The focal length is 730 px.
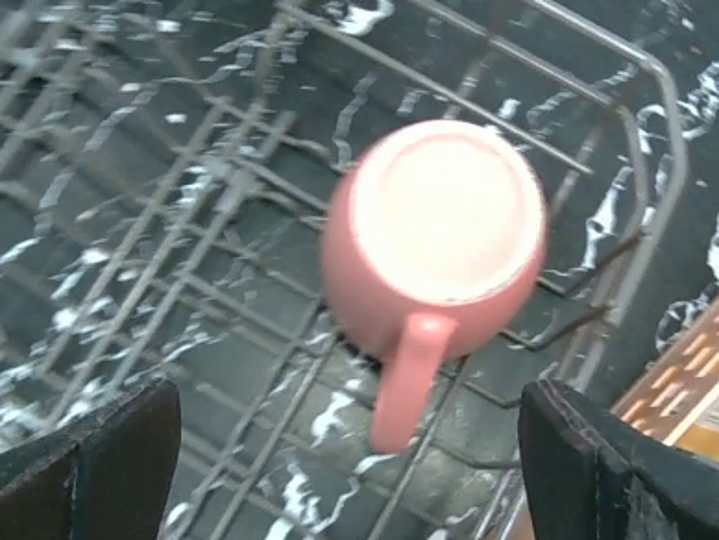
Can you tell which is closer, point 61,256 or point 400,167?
point 400,167

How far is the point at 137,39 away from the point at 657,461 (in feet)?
1.084

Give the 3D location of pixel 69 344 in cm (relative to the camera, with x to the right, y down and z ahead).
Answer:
(-12.6, 3.3, 31.9)

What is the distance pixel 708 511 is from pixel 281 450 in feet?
0.817

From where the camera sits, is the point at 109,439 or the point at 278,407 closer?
the point at 109,439

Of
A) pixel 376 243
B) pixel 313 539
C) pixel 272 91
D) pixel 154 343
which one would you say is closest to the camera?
pixel 376 243

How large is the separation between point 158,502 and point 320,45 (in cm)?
27.2

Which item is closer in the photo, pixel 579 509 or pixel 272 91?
pixel 579 509

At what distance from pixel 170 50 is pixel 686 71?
0.827 ft

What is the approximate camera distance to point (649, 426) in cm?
25.4

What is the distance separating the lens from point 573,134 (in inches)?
13.73

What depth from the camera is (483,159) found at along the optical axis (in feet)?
0.724

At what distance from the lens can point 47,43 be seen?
1.153ft

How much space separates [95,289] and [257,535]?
127 mm

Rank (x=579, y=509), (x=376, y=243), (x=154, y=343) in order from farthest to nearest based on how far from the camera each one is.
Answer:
(x=154, y=343), (x=376, y=243), (x=579, y=509)

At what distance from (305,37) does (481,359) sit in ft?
0.579

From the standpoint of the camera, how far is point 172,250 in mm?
329

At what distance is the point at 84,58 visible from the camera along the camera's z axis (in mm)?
353

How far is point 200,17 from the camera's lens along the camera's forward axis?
1.184 feet

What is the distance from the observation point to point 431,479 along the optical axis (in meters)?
0.305

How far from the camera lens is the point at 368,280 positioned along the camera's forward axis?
0.223 metres

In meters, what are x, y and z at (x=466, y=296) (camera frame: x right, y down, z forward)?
(0.031, 0.008, 0.212)

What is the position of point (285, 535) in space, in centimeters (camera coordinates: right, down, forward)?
(-3.1, 11.1, 29.9)
